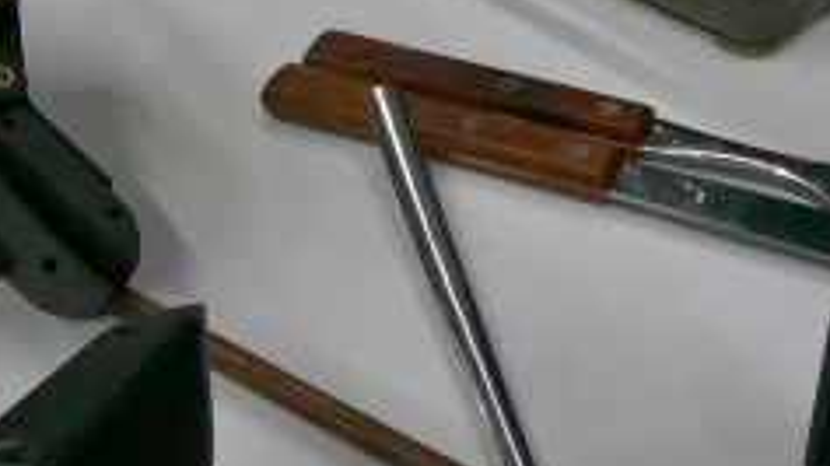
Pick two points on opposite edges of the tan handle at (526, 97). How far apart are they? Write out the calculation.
Actual span ~ 9.5 cm
Edges: (311, 46), (649, 127)
Apparent span = sqrt((649 - 311)**2 + (127 - 46)**2) = 348 px
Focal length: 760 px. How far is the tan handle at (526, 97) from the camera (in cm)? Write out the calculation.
Depth = focal length * actual span / apparent span = 760 * 9.5 / 348 = 20.7 cm
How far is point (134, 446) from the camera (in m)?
0.074
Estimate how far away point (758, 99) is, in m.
0.200
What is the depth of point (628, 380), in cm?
15.0
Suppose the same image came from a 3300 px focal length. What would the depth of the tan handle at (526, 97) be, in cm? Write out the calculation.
Depth = focal length * actual span / apparent span = 3300 * 9.5 / 348 = 90.1 cm
